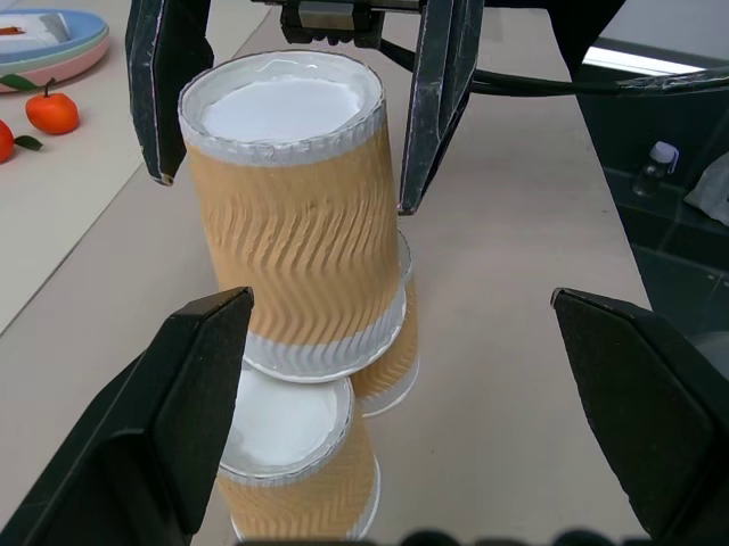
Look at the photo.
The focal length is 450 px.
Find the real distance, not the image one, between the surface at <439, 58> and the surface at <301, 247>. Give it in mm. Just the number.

59

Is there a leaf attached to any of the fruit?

Yes, the small orange fruit have green leaves.

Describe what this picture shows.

Black gripper jaws are around a stack of upside-down tan and white cups on a pale table, with plates and small orange fruit off to one side.

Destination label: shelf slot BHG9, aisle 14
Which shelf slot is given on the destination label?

Slot BHG9

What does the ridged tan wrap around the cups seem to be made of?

It seems to be made of corrugated paper or cardboard.

